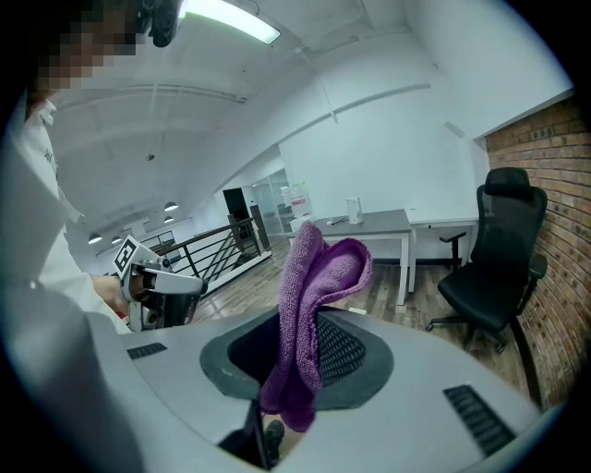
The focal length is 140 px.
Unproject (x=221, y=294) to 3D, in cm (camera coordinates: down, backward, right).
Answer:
(95.3, -208.9, -127.8)

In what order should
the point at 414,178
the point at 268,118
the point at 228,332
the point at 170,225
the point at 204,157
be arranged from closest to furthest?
the point at 228,332 < the point at 414,178 < the point at 268,118 < the point at 204,157 < the point at 170,225

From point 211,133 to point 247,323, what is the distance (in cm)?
462.2

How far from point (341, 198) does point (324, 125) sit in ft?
3.323

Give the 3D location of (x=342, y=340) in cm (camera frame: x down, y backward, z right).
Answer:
(6.0, -6.8, 2.6)

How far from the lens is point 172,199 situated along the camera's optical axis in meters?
3.906

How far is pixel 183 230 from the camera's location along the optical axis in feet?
15.321

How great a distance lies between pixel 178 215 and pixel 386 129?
6583 millimetres

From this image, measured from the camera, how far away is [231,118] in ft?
7.831

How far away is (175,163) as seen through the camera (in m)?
3.044

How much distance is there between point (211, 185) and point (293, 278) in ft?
15.047

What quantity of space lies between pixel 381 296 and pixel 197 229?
20.405 feet

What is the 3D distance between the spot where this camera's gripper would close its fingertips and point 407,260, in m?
1.189

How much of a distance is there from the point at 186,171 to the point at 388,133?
17.913 feet

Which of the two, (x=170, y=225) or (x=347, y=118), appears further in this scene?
(x=170, y=225)

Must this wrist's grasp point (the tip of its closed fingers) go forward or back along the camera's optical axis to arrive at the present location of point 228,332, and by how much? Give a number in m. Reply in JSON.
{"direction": "back", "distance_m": 0.045}

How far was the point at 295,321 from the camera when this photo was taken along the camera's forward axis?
0.092 m

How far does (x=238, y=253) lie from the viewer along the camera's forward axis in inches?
150.61

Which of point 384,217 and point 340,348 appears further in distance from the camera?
point 384,217

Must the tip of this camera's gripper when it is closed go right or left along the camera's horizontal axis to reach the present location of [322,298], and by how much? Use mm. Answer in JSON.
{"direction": "right", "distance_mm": 25}

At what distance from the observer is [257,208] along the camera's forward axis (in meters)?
3.143

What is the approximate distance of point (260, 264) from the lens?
9.681 feet

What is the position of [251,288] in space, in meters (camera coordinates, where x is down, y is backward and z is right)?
(0.808, -2.078, -0.720)

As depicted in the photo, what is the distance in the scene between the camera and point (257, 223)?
3.158 meters

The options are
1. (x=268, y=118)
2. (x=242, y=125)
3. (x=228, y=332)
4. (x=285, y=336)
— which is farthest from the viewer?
(x=242, y=125)

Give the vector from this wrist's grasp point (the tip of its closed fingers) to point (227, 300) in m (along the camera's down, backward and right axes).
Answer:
(0.897, -1.768, -1.039)

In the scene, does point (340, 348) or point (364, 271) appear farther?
point (364, 271)
